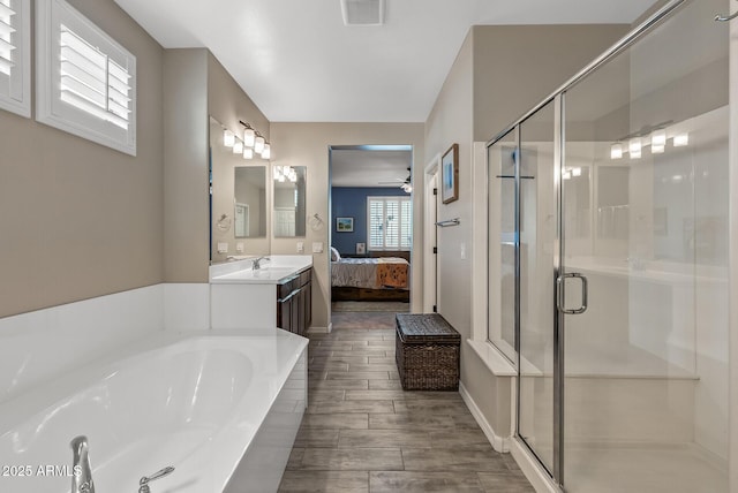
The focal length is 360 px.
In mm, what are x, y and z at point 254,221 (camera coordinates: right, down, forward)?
(-1257, -272, 3941)

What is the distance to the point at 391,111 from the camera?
4.13 metres

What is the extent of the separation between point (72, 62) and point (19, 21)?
0.29 metres

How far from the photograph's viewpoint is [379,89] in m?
3.50

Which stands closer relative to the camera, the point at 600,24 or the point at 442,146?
the point at 600,24

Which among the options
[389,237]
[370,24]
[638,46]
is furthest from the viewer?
[389,237]

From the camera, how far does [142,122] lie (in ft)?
8.11

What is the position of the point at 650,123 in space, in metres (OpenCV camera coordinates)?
(1.31, -0.57, 1.67)

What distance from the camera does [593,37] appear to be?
2510mm

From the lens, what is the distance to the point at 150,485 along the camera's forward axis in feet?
3.98

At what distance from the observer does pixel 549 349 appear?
180cm

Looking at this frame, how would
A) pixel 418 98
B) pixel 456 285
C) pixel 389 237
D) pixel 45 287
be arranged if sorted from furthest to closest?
1. pixel 389 237
2. pixel 418 98
3. pixel 456 285
4. pixel 45 287

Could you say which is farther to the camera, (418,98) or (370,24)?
(418,98)

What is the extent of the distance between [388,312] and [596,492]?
425 cm

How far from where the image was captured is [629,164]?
1727mm

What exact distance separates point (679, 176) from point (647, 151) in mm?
211

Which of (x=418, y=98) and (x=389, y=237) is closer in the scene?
(x=418, y=98)

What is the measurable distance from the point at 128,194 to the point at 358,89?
222 cm

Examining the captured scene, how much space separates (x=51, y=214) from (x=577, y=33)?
11.1 feet

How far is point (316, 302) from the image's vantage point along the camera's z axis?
4.55 m

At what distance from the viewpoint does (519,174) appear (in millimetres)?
2145

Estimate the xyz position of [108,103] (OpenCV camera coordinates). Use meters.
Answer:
(-1.53, -0.84, 2.12)

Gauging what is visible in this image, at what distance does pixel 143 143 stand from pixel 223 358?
1.58m
